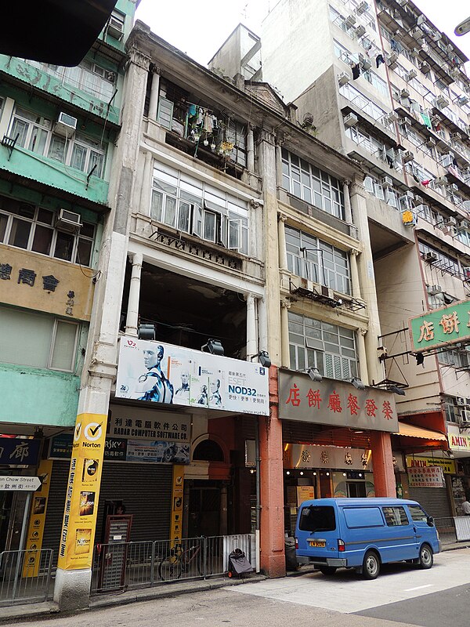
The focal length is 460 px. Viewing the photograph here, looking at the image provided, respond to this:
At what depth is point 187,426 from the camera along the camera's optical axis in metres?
16.6

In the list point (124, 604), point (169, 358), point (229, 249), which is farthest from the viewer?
point (229, 249)

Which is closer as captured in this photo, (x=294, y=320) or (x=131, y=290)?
(x=131, y=290)

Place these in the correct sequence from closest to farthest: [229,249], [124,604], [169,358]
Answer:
[124,604], [169,358], [229,249]

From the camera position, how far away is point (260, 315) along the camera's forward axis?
16.3m

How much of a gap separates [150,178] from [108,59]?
15.2 ft

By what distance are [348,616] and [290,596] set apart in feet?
8.32

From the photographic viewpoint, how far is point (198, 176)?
1614cm

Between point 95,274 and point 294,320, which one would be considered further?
point 294,320

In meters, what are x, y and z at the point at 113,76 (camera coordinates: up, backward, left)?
(8.09, -15.64, 4.13)

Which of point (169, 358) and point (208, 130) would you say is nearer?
point (169, 358)

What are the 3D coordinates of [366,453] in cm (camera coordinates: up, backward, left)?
(-629, -2061, -590)

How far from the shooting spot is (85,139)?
1441cm

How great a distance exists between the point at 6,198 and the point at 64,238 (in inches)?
70.6

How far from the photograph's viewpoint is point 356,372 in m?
19.0

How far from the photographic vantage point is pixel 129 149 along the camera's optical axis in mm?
14203

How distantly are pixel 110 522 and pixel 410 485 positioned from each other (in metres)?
16.4

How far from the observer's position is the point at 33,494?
13.0 meters

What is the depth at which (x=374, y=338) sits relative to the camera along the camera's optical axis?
19.7 m

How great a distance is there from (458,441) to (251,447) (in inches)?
450

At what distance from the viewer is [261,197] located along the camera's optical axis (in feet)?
58.3

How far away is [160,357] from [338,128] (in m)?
18.0

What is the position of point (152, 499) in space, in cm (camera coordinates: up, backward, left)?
(-625, -1538, 277)
